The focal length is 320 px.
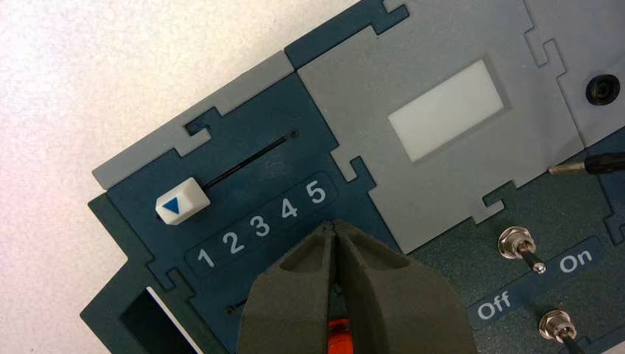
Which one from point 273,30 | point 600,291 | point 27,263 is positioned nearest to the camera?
point 600,291

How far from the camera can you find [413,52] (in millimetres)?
137

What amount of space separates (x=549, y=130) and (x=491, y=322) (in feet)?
0.33

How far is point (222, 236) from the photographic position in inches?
5.75

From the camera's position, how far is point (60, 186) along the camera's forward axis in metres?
0.23

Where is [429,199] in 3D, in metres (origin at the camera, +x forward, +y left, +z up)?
(0.149, -0.055, -0.009)

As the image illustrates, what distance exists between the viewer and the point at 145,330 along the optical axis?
16.1cm

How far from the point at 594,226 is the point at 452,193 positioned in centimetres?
7.6

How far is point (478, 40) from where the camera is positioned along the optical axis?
137 millimetres

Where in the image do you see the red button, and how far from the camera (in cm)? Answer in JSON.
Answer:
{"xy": [340, 337], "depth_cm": 15.3}

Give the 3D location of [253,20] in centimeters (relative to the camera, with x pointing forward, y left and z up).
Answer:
(21.1, 3.9, 10.6)

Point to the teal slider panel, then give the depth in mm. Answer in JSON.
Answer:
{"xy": [268, 173], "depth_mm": 142}

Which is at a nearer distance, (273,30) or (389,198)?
(389,198)

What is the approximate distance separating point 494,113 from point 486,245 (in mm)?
64

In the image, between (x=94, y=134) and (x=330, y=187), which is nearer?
(x=330, y=187)

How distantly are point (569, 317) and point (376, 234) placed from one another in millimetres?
113

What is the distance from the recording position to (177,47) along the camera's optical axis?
21.2cm

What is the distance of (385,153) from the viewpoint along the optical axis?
0.14m

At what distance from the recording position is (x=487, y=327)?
0.535 feet
